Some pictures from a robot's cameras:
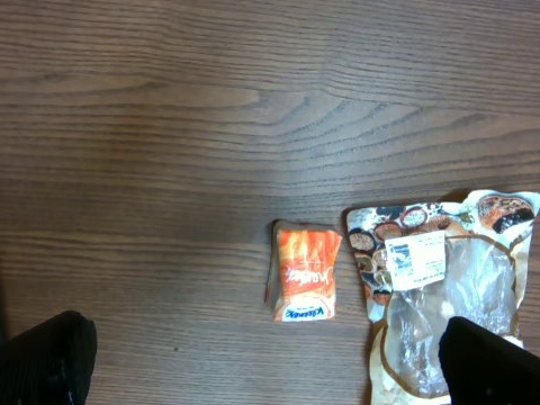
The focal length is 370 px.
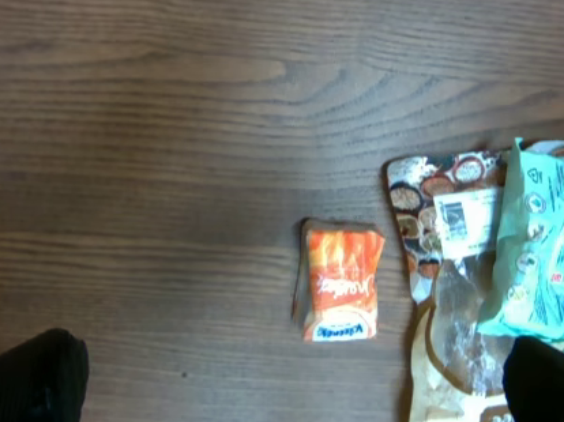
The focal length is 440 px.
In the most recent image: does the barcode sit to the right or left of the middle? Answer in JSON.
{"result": "right"}
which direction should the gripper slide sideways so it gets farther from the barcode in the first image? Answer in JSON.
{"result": "left"}
